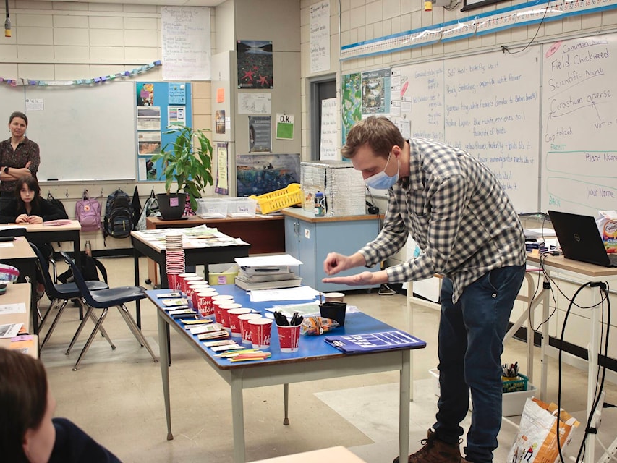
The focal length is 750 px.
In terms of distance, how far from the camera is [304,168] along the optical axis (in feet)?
22.9

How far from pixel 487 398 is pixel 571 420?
564 mm

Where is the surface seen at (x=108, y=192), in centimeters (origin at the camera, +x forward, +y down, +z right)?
(905, -47, -241)

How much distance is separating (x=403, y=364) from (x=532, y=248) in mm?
1252

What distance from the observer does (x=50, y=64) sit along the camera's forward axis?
8.69m

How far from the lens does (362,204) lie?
6674 millimetres

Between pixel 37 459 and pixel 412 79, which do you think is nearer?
pixel 37 459

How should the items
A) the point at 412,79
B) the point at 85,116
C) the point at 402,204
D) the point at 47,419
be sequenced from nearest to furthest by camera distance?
the point at 47,419, the point at 402,204, the point at 412,79, the point at 85,116

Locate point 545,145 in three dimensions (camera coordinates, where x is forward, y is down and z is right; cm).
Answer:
(483, -56, 154)

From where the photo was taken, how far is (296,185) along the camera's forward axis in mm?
7451

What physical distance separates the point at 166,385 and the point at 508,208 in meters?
1.85

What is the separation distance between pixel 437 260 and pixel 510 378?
1.49m

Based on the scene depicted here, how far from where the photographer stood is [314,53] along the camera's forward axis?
820 cm

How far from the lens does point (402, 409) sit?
2.70 meters

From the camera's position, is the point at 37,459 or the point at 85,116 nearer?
the point at 37,459

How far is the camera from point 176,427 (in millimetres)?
3809

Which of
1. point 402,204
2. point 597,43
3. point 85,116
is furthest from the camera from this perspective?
point 85,116

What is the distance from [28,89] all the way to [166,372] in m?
6.06

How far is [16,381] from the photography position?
46.9 inches

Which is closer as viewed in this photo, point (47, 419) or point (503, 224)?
point (47, 419)

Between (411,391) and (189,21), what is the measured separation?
6331mm

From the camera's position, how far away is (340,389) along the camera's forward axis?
170 inches

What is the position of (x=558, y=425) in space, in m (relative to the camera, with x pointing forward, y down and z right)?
(3.05, 0.79, 1.02)
